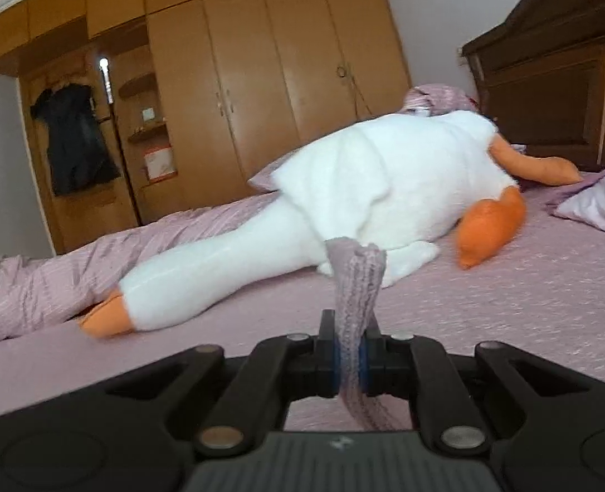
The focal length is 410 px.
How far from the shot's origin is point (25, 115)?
302.0 cm

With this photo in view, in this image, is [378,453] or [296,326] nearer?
[378,453]

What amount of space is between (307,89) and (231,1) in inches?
32.39

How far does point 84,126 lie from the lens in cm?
287.2

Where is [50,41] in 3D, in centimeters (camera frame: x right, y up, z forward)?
(-206.7, 156.7, 257.8)

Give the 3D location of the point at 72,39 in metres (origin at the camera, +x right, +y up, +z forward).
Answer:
(-1.929, 1.620, 2.708)

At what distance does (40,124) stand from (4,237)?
108.5 centimetres

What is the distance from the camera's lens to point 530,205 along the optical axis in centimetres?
78.4

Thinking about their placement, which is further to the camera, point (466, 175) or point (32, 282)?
point (32, 282)

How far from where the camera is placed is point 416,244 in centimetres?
70.5

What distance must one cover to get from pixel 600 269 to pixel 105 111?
3.475 metres

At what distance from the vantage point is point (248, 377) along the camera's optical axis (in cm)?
8.1

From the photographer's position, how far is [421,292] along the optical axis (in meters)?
0.540

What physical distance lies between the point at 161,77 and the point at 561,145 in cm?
241.9

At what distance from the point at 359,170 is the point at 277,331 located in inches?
12.56

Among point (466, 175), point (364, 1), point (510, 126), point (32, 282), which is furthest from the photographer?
point (364, 1)

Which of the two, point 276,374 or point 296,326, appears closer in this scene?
point 276,374

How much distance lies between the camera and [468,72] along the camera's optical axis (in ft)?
5.950

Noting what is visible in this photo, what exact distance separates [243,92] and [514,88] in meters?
1.775

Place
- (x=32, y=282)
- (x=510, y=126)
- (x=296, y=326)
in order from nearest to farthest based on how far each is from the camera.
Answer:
(x=296, y=326)
(x=32, y=282)
(x=510, y=126)

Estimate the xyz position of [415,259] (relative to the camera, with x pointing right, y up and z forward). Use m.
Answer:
(0.179, -0.022, 0.645)

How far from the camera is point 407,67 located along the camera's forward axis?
8.491ft

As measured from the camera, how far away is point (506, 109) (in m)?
1.344
